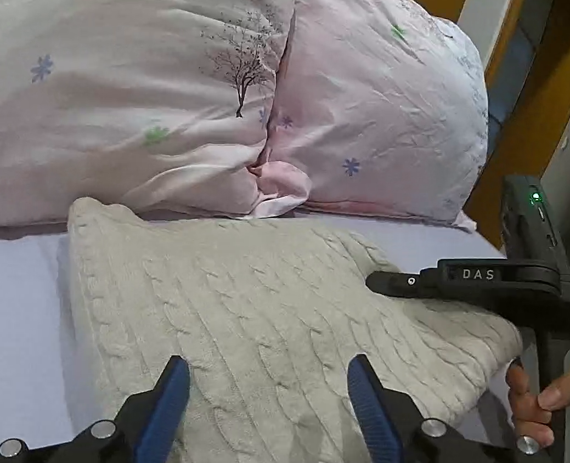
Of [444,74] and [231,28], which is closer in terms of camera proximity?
[231,28]

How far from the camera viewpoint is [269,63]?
0.31 metres

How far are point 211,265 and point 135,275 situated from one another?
44mm

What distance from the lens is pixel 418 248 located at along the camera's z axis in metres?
0.43

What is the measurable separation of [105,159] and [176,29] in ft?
0.38

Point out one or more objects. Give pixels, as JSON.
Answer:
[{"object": "folded cream cable-knit sweater", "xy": [249, 316]}]

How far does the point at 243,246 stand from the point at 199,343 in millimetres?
90

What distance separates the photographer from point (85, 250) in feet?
0.56

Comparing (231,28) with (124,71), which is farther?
(231,28)

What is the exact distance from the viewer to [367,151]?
372 millimetres

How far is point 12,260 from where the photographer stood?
0.18 meters

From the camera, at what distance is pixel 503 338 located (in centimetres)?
15.7

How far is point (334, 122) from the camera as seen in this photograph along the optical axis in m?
0.34

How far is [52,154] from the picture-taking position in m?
0.20

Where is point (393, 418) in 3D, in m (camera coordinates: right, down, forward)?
(0.030, 0.048, 0.076)

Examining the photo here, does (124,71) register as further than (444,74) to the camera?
No

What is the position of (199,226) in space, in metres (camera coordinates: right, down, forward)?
(-0.060, -0.005, 0.234)

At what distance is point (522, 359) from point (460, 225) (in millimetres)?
445
